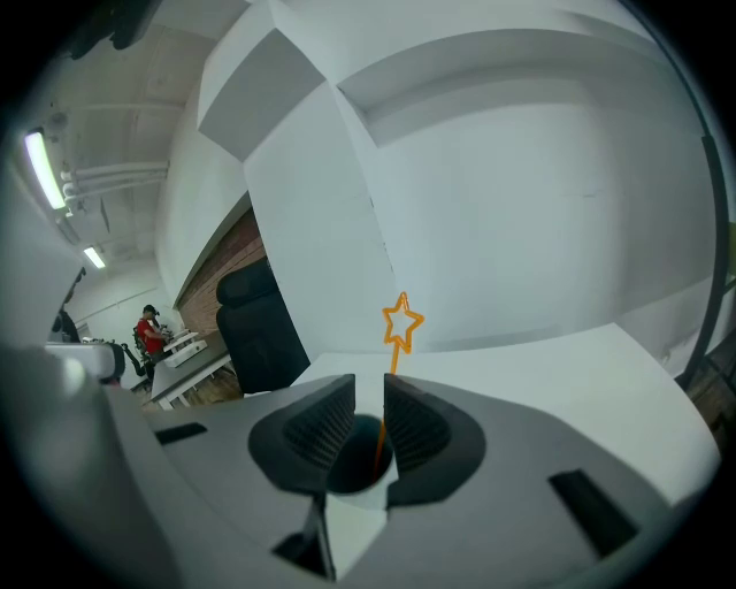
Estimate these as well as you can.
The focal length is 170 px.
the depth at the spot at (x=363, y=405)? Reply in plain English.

The z-distance from the camera to the spot at (x=363, y=405) is 291 mm.

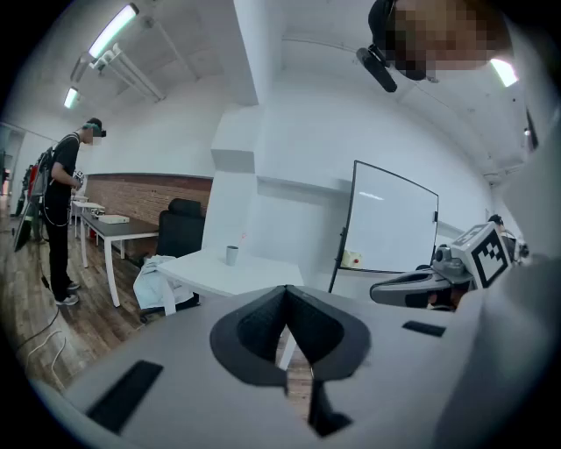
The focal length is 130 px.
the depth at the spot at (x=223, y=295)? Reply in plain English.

The z-distance from the camera to the spot at (x=223, y=295) is 515 mm.

